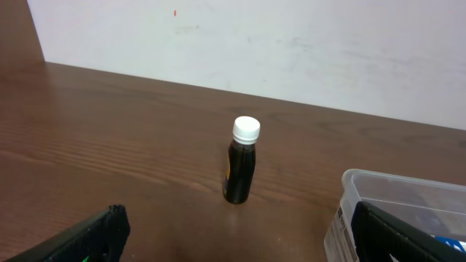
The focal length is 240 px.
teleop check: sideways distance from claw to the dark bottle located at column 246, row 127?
Right by 1.3cm

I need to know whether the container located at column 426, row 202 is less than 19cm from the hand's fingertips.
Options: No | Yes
No

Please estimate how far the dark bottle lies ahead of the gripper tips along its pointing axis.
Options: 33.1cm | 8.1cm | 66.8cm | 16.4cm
16.4cm

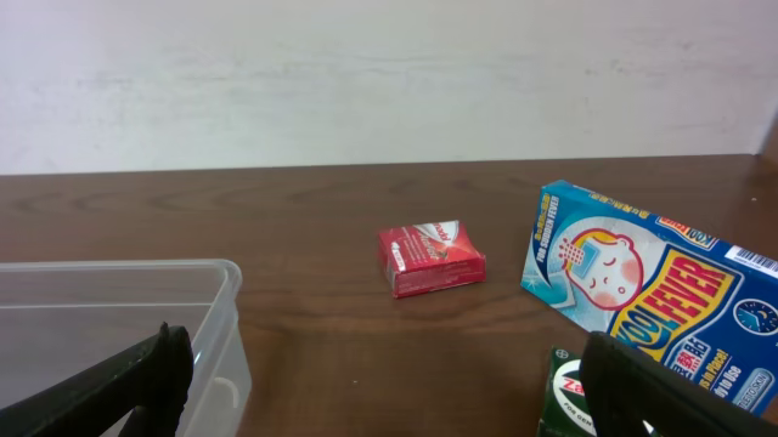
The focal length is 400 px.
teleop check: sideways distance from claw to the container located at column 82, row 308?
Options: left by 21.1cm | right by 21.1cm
left by 21.1cm

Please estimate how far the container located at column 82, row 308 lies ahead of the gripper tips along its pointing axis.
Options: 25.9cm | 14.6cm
14.6cm

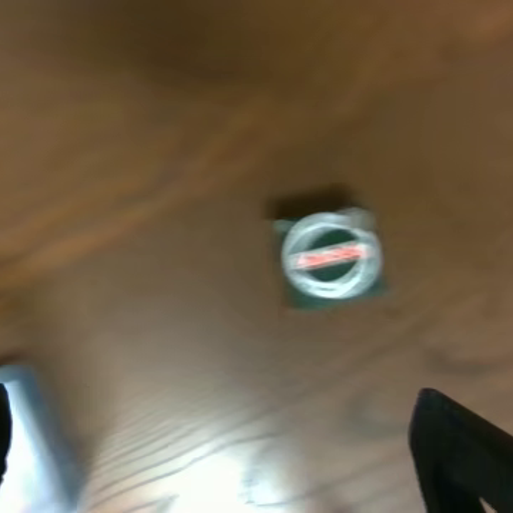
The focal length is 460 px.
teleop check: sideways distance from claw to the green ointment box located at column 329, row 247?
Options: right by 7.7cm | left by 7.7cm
right by 7.7cm

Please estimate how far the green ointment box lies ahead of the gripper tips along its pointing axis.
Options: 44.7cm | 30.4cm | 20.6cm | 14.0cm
20.6cm

